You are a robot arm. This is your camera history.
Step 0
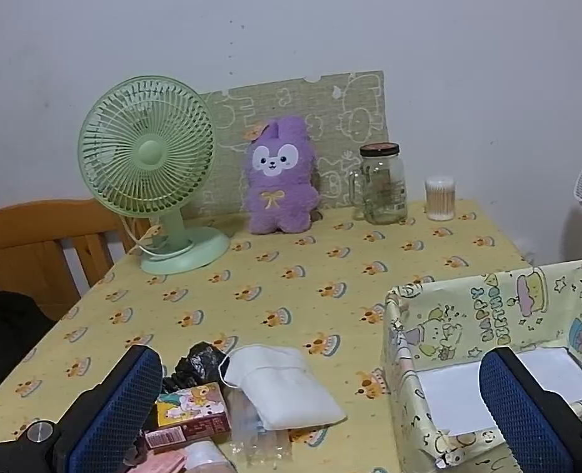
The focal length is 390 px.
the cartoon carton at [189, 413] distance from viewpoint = 27.2 cm.
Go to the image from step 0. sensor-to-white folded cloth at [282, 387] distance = 28.9 cm.
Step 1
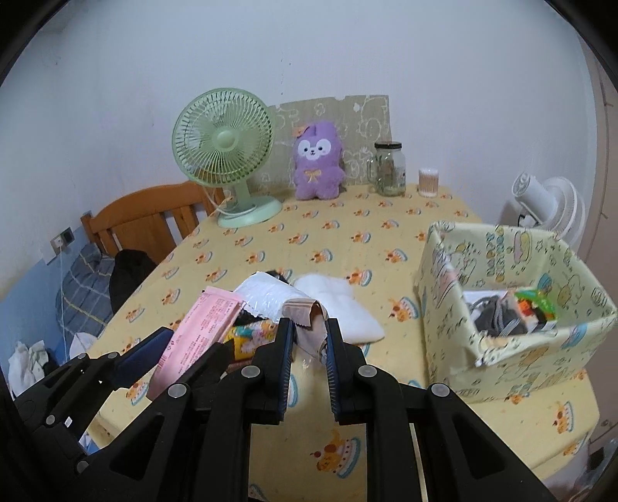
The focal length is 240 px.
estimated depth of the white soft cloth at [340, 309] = 22.3 cm.
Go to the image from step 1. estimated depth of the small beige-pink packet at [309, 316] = 11.0 cm.
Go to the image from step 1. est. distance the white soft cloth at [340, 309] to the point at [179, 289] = 28.6 cm.
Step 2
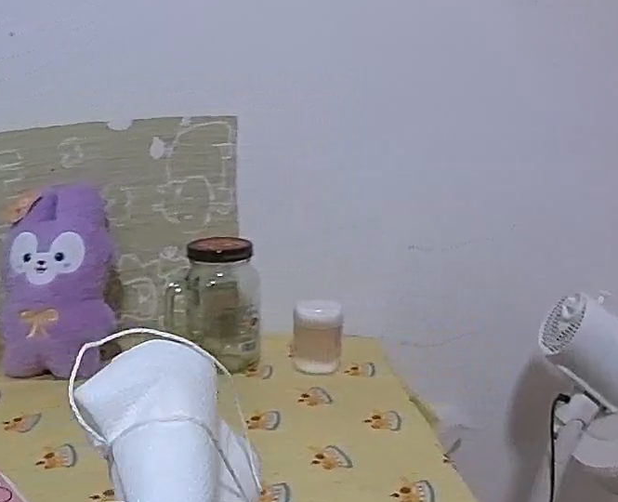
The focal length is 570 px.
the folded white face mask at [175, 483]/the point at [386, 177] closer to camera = The folded white face mask at [175, 483].
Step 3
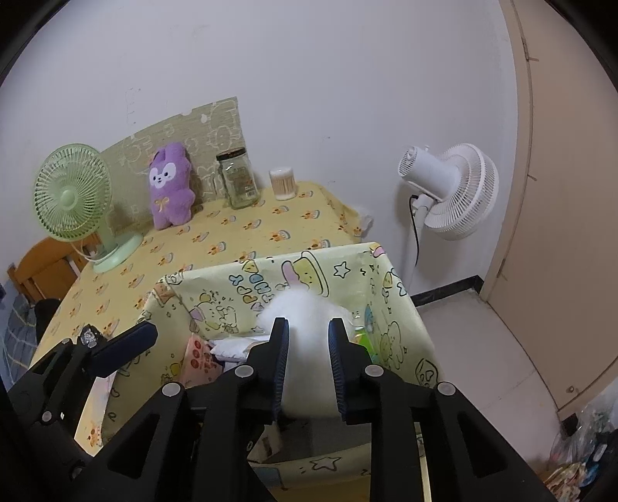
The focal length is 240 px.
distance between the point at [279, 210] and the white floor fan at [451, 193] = 44.0 cm.
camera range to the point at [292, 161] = 60.9 cm.
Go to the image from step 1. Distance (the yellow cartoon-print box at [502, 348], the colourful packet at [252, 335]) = 14.6 cm.
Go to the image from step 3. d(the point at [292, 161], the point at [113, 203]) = 58.5 cm.
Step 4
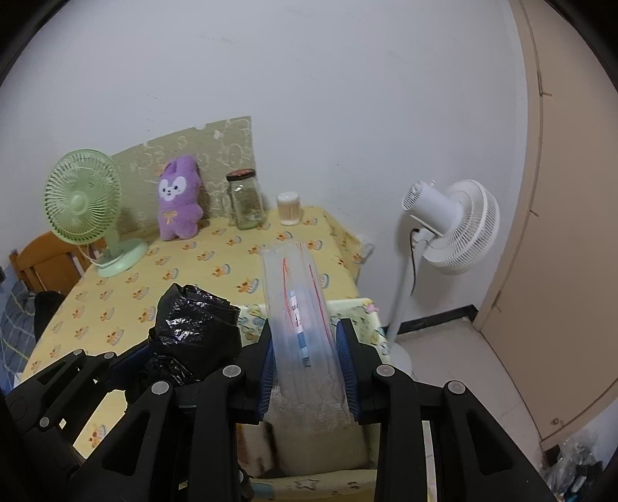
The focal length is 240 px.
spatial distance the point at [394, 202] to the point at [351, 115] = 30.4 cm.
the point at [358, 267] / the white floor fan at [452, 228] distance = 35.4 cm.
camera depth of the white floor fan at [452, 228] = 54.1 cm.
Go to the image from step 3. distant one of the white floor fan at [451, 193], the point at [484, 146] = The point at [484, 146].
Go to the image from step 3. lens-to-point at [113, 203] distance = 55.2 cm.
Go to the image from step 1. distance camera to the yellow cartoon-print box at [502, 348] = 9.4 cm.
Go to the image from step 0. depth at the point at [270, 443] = 26.5 cm.
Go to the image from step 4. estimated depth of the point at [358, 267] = 80.9 cm.
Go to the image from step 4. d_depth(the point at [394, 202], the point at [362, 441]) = 53.7 cm.
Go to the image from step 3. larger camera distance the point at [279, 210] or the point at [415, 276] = The point at [415, 276].
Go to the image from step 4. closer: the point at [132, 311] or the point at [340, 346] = The point at [340, 346].
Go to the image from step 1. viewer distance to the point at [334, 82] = 51.4 cm.
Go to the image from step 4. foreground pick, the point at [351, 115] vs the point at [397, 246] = The point at [351, 115].
